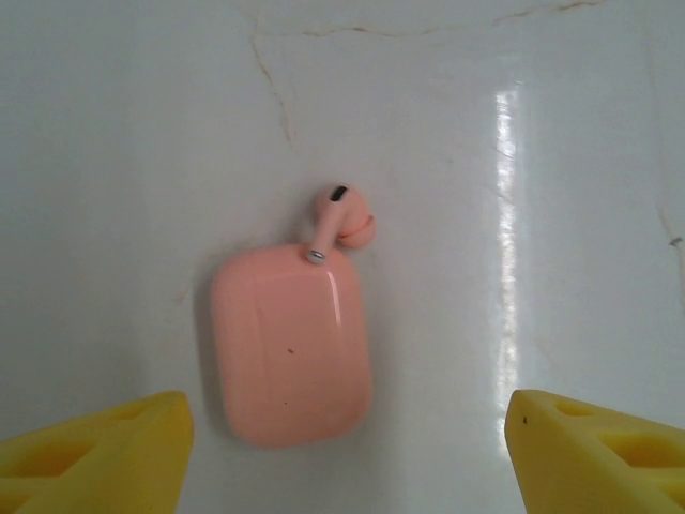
Need depth of point (x=414, y=259) from the camera.
Answer:
0.142 metres
how far apart point (x=258, y=406) and point (x=191, y=341)
Answer:
0.035 metres
Looking at this photo, what's the depth of point (x=329, y=479)?
Answer:
0.140 metres
If I'm looking through this camera, how far away is point (x=411, y=210)?
Answer:
0.142 metres
Estimate how far from the lens point (x=258, y=406) is.
Answer:
0.118 metres
Estimate depth: point (x=426, y=343).
Answer:
0.142 metres
